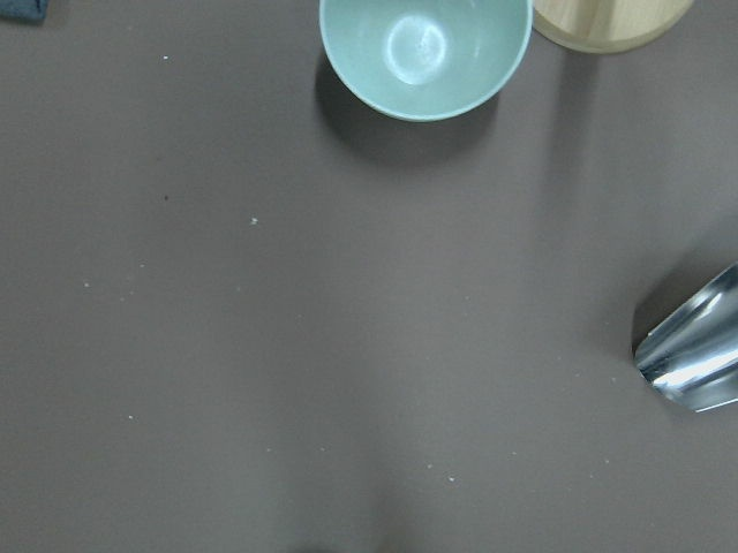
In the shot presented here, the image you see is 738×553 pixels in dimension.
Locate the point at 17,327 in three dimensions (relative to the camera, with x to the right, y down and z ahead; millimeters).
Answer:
(-268, 40, 404)

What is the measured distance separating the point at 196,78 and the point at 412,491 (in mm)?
348

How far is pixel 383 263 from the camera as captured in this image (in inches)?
15.62

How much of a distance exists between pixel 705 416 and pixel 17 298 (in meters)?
0.524

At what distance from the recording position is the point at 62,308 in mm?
402

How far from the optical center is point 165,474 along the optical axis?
40.7 centimetres

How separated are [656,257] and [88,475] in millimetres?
459

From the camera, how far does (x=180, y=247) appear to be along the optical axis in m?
0.399

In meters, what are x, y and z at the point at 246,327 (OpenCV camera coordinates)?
(-0.093, 0.040, 0.401)

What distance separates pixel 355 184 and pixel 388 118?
0.178 ft

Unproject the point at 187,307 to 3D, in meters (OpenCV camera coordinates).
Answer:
(-0.138, 0.024, 0.401)

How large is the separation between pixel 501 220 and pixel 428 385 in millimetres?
134

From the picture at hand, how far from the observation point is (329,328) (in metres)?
0.399

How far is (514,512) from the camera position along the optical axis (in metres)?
0.403

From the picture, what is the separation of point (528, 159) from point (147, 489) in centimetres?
38.0

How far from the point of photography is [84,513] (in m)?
0.409

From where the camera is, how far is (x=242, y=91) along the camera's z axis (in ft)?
1.290

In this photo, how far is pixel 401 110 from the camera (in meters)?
0.350
